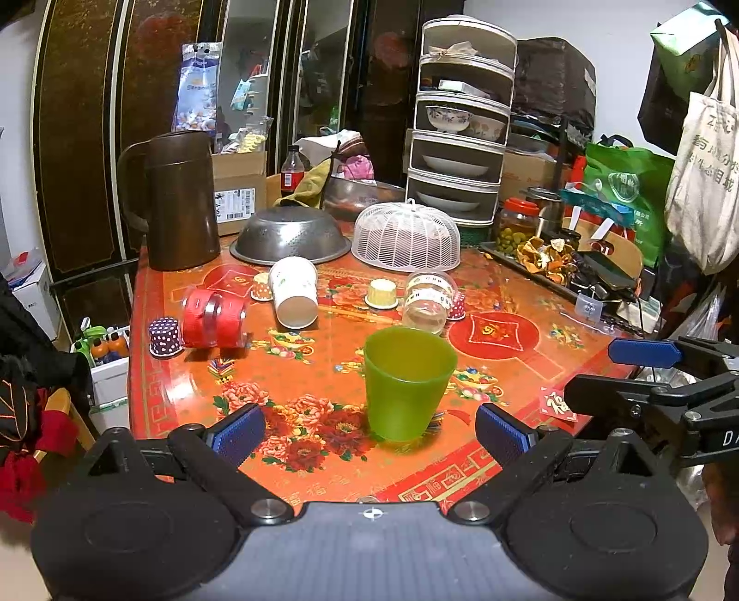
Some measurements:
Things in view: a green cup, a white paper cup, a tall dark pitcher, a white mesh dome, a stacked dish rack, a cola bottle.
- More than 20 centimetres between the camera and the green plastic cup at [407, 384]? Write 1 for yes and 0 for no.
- 1
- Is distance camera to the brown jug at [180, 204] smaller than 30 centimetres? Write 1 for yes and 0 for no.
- 0
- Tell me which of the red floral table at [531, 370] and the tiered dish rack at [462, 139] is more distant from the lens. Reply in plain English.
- Farther: the tiered dish rack
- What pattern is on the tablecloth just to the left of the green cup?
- Red and pink flowers
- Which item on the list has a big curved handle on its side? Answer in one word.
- Pitcher
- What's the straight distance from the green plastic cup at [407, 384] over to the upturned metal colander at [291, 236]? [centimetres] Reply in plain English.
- 46.3 centimetres or so.
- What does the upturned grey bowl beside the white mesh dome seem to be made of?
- Shiny metal
